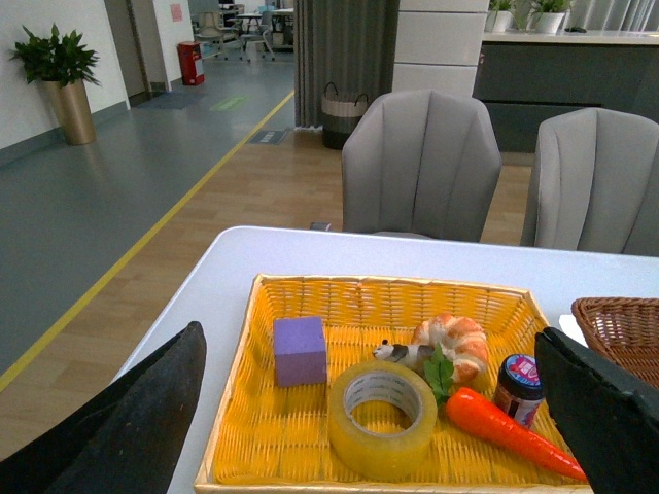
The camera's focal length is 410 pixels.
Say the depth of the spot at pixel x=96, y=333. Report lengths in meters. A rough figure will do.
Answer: roughly 1.65 m
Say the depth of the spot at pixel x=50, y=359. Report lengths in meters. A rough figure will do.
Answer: roughly 1.53 m
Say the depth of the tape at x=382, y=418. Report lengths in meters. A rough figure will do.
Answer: roughly 0.46 m
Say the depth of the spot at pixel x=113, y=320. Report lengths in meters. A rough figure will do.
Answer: roughly 1.72 m
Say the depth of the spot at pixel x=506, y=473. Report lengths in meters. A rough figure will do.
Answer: roughly 0.40 m
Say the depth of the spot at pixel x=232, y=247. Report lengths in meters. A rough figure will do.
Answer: roughly 0.80 m
